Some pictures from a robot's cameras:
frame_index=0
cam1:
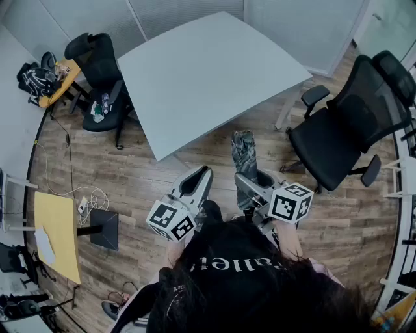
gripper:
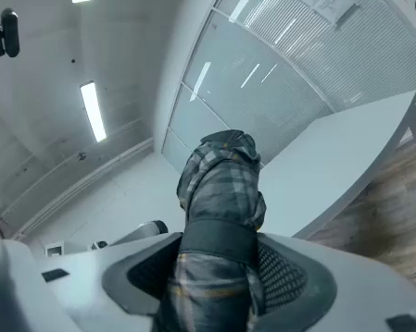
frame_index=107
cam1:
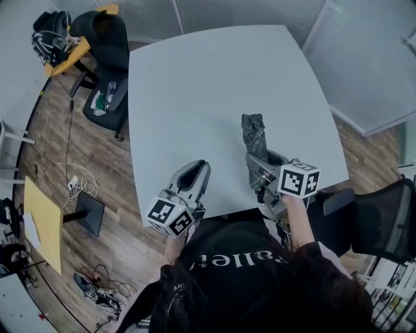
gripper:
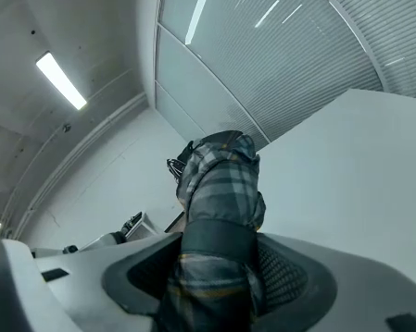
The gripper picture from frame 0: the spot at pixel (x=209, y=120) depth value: 2.0 m
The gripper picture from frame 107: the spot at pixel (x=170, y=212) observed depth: 3.0 m
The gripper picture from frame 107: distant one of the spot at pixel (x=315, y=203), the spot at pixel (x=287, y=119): the spot at pixel (x=287, y=119)
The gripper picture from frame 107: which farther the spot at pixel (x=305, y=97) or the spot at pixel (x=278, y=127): the spot at pixel (x=278, y=127)
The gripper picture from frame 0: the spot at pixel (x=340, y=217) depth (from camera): 0.9 m
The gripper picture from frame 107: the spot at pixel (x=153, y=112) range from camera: 3.0 m
